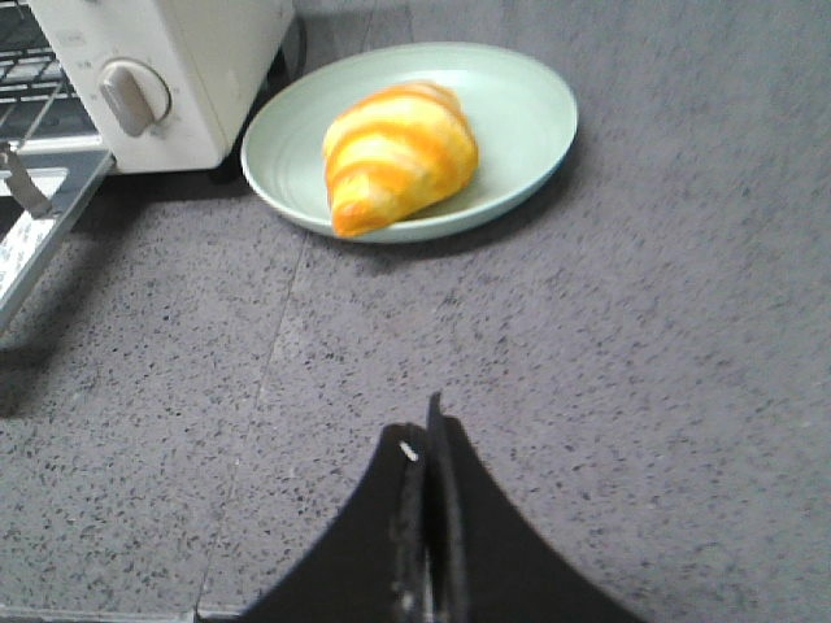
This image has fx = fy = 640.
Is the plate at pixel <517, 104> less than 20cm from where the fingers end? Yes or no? no
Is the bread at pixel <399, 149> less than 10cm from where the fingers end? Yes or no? no
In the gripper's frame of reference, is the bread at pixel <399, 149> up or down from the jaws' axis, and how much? 2.9cm up
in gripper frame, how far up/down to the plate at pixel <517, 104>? 4.2cm up
